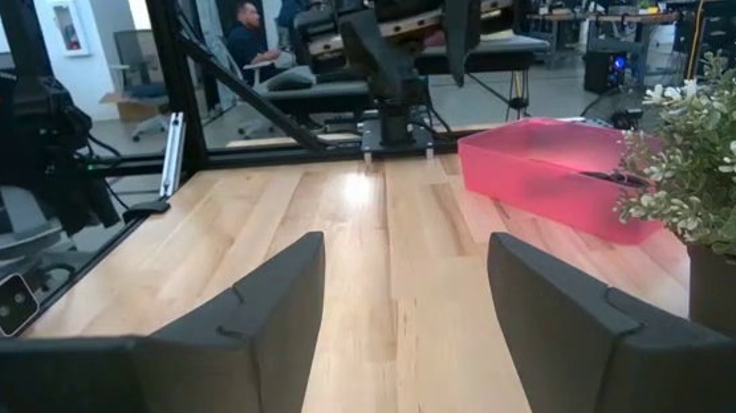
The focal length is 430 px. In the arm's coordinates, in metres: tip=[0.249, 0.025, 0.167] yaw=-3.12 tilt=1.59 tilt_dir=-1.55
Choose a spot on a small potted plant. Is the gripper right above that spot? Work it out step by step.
Small potted plant: pixel (720, 170)
Going straight down, the gripper lands: below the image
Error right in the image ≈ 0.178 m
Error up in the image ≈ 0.122 m
Image right, in the arm's axes = (cos(yaw), sin(yaw)) = (cos(-3.12), sin(-3.12)) = (-1.000, -0.022)
Image up, in the arm's axes = (-sin(yaw), cos(yaw)) = (0.022, -1.000)
Move = error right × image right + error up × image up = 0.178 × (-1.000, -0.022) + 0.122 × (0.022, -1.000) = (-0.175, -0.126) m
New position = tip + move = (0.249, 0.025) + (-0.175, -0.126) = (0.074, -0.101) m
Distance to move = √((-0.175)² + (-0.126)²) = 0.216 m
Lined up (within 0.02 m)? 0.216 ≥ 0.02, so no
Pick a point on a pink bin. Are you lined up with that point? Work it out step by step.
Pink bin: pixel (573, 196)
Going straight down, the gripper lands: below the image
Error right in the image ≈ 0.203 m
Error up in the image ≈ 0.337 m
Image right, in the arm's axes = (cos(yaw), sin(yaw)) = (cos(-3.12), sin(-3.12)) = (-1.000, -0.022)
Image up, in the arm's axes = (-sin(yaw), cos(yaw)) = (0.022, -1.000)
Move = error right × image right + error up × image up = 0.203 × (-1.000, -0.022) + 0.337 × (0.022, -1.000) = (-0.196, -0.341) m
New position = tip + move = (0.249, 0.025) + (-0.196, -0.341) = (0.053, -0.316) m
Distance to move = √((-0.196)² + (-0.341)²) = 0.393 m
Lined up (within 0.02 m)? 0.393 ≥ 0.02, so no
